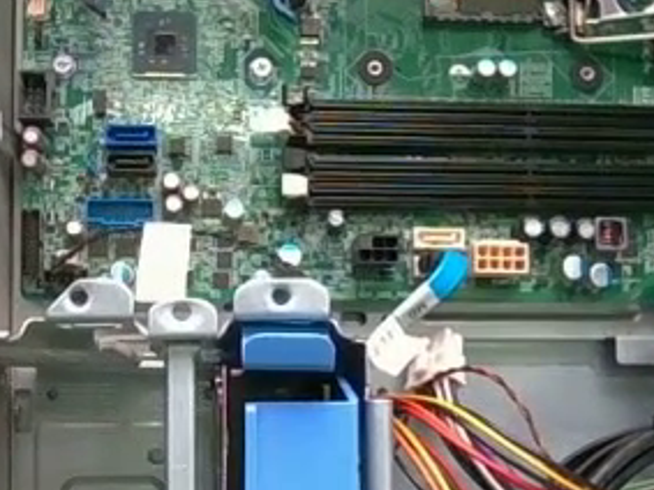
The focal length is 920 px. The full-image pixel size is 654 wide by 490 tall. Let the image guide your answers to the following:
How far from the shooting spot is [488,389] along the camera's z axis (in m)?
0.325

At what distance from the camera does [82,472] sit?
30.6 centimetres

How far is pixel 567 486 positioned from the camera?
24.7 centimetres

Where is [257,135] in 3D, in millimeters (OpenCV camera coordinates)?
(-24, -37, 318)

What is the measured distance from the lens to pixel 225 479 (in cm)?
16.4

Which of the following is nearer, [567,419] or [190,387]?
[190,387]

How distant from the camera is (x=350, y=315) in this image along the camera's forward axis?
0.320 metres

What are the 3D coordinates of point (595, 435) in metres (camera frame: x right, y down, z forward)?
(0.097, 0.069, 0.329)

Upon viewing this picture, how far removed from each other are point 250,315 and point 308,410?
0.020 metres

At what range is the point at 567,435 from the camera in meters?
0.328

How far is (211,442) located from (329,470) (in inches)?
0.90

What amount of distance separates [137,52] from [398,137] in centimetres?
9.3

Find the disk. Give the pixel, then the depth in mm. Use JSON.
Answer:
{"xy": [299, 474], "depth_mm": 162}

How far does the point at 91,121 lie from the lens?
1.027 ft

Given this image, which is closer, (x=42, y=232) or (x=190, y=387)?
(x=190, y=387)

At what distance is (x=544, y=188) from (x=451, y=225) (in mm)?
34

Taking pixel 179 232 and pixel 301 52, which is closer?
pixel 179 232

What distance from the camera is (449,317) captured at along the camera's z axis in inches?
12.85
